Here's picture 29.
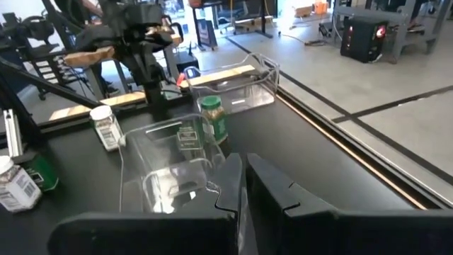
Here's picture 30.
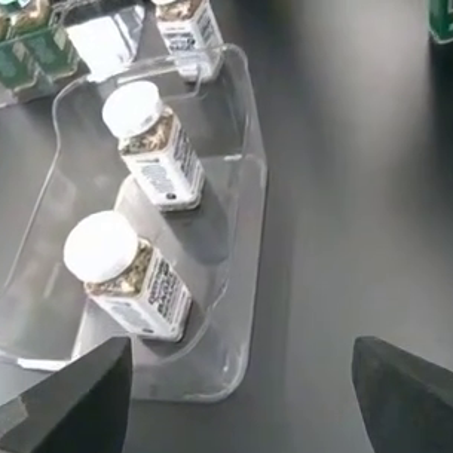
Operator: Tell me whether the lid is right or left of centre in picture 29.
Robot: Left
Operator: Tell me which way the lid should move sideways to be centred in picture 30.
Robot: Right
